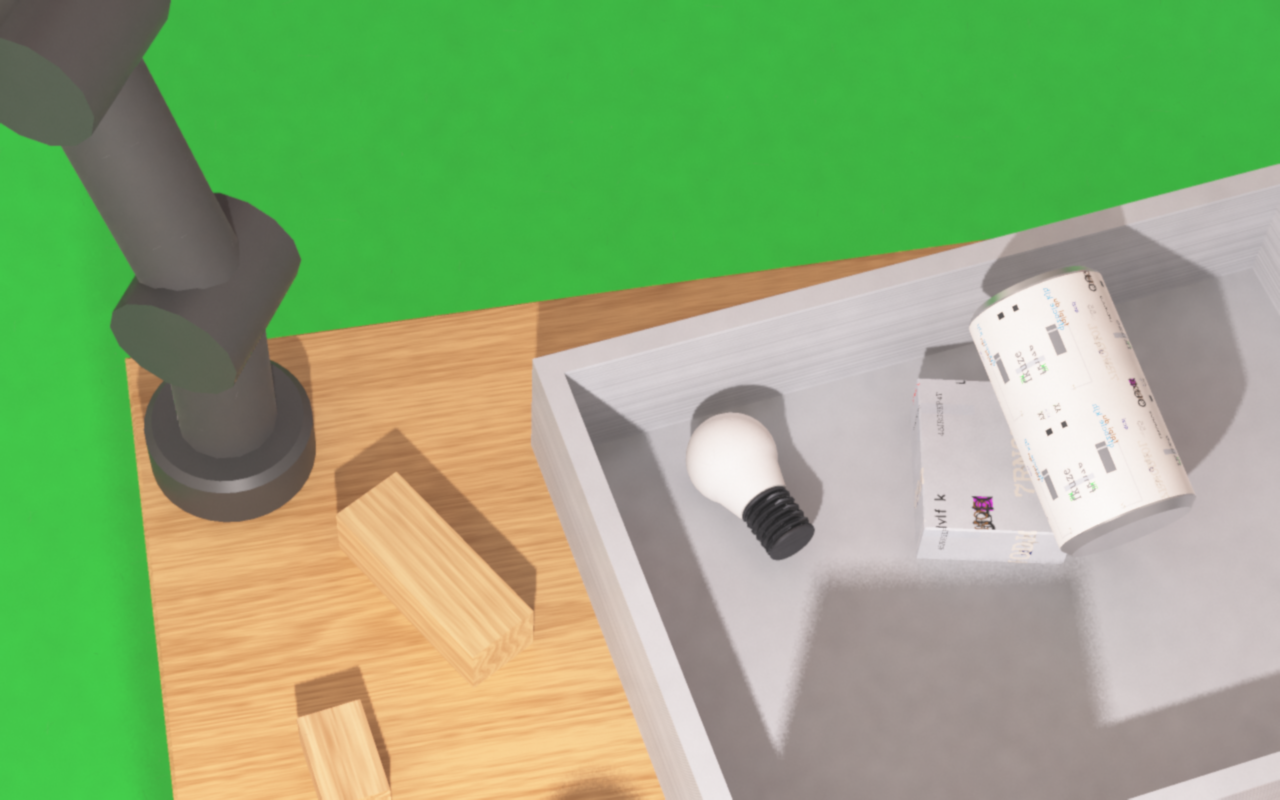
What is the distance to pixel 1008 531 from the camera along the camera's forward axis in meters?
1.20

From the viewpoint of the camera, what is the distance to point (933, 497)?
1.20 metres

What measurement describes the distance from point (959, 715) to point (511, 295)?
3.971 ft

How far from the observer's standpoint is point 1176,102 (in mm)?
2490

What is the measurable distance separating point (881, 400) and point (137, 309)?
38.1cm

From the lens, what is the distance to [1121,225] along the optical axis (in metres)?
1.24

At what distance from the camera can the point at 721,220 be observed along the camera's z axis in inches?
93.97

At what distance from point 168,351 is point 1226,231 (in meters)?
0.53

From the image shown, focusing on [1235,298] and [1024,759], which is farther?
[1235,298]

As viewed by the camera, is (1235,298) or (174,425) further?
(1235,298)

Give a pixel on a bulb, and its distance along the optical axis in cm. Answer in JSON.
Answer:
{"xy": [747, 481], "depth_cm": 119.5}

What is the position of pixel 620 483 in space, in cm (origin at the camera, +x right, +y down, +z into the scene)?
(-0.9, 4.0, 123.3)

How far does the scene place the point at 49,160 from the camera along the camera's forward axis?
7.843ft

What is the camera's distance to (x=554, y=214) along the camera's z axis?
7.815 feet

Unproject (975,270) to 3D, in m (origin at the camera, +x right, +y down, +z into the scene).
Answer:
(0.162, -0.062, 1.230)

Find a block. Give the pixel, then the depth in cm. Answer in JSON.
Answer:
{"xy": [435, 579], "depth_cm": 116.8}

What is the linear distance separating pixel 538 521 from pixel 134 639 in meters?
0.98

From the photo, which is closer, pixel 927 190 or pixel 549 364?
pixel 549 364

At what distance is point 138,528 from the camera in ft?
7.15
